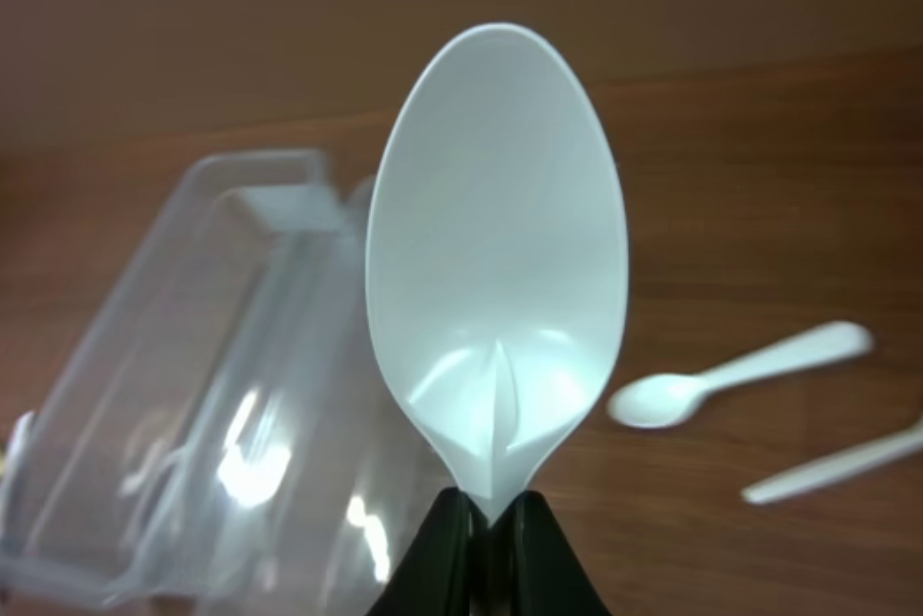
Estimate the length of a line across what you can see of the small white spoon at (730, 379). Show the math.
Actual size ≈ 16.4 cm
Opposite edges: (611, 415), (870, 338)
Apparent size = √((870 - 611)² + (415 - 338)²) = 270 px
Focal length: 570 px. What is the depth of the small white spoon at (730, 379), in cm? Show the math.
Distance from the camera = focal length · actual size / apparent size = 570 · 16.4 / 270 = 34.6 cm
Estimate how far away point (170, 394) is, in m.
0.468
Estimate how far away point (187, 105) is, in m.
0.647
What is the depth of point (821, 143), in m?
0.432
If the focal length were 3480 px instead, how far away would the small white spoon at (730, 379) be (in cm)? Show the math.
Distance from the camera = focal length · actual size / apparent size = 3480 · 16.4 / 270 = 211.4 cm
